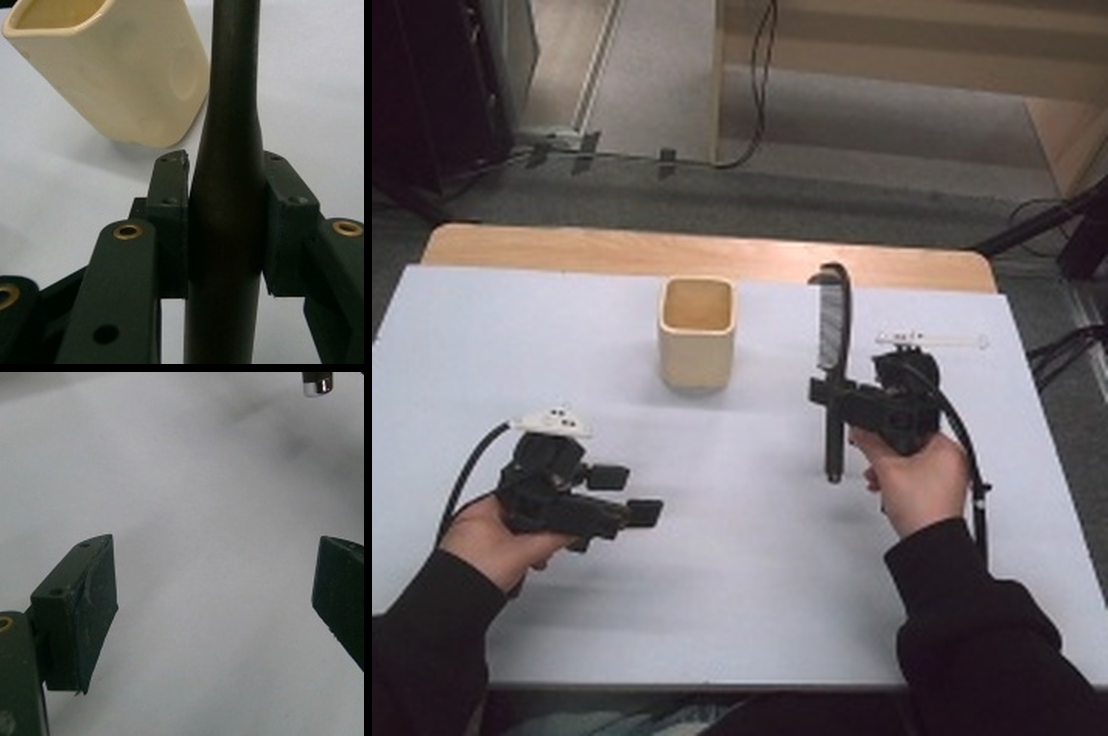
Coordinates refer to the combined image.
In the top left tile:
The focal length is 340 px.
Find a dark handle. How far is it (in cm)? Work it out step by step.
Pixel: (226, 217)
Opposite edges: (193, 185), (263, 189)
Size in the image = √((263 − 193)² + (189 − 185)²) = 70 px
Real size ≈ 1.7 cm
Depth = focal length × real size / size in the image = 340 × 1.7 / 70 = 8.3 cm
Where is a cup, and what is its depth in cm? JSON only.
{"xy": [114, 71], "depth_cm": 18.1}
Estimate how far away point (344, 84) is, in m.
0.224
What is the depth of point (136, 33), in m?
0.177
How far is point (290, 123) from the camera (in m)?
0.225
